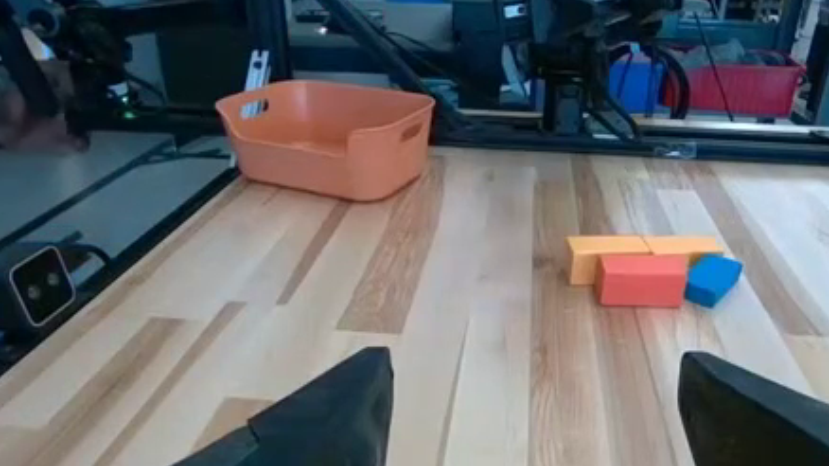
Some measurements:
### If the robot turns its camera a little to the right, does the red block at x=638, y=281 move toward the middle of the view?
yes

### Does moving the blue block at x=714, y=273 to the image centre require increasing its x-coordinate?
no

